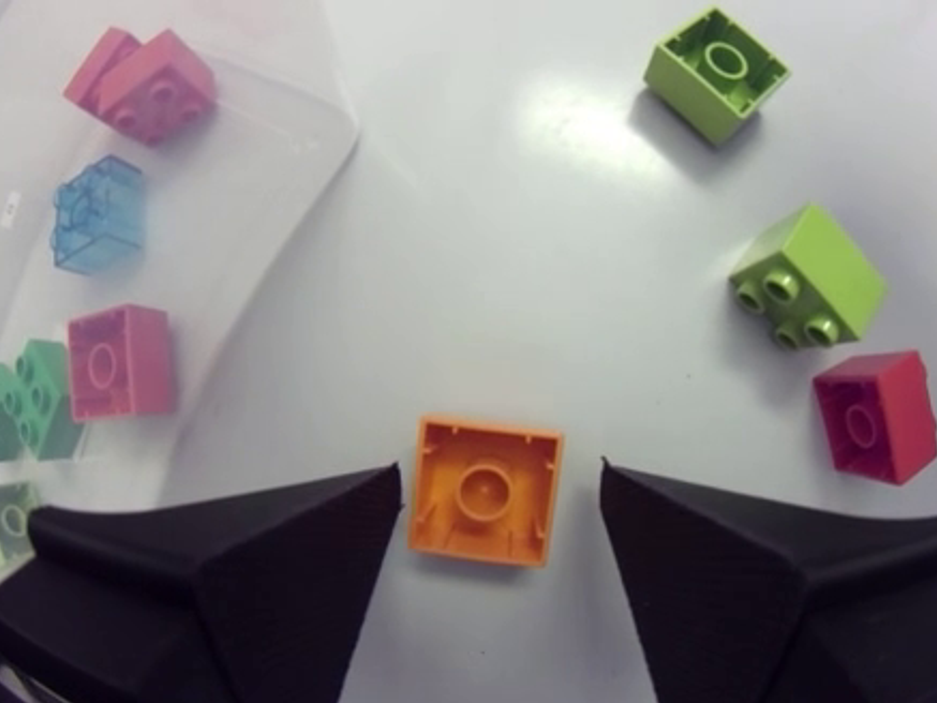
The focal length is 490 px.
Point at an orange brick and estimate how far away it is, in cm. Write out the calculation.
Position in the image: (487, 464)
Endpoints: (414, 482), (555, 501)
Size in pixels = √((555 − 414)² + (501 − 482)²) = 142 px
Real size ≈ 3.2 cm
Depth = focal length × real size ÷ size in pixels = 490 × 3.2 ÷ 142 = 11.0 cm
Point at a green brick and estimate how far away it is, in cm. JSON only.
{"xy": [717, 73], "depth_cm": 11.0}
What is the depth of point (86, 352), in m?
0.11
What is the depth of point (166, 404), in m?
0.12
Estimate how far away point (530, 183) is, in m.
0.13
